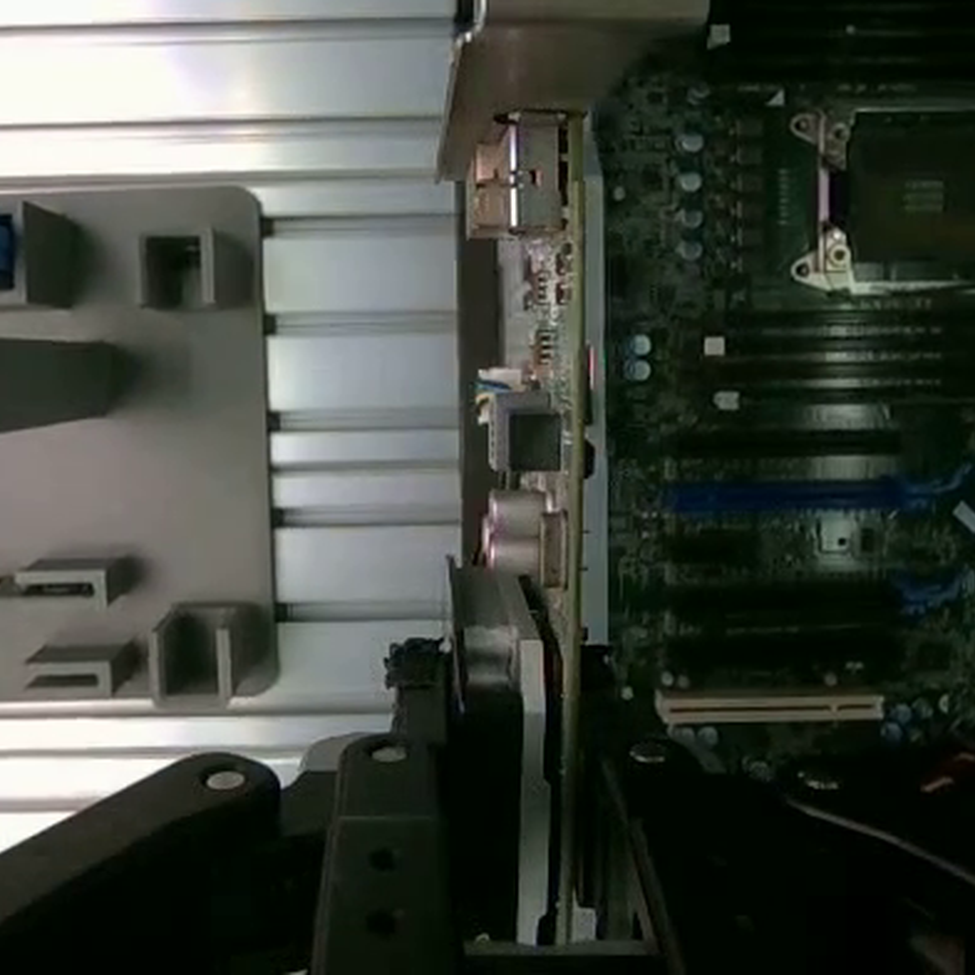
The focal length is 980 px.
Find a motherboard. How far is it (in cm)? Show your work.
Pixel: (926, 465)
Edges: (917, 88), (917, 743)
Span in the image = 743 - 88 = 655 px
Real span ≈ 25.5 cm
Distance from the camera = focal length · real span / span in the image = 980 · 25.5 / 655 = 38.2 cm
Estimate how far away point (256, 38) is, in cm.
39.5
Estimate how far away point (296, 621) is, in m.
0.41
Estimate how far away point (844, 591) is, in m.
0.38
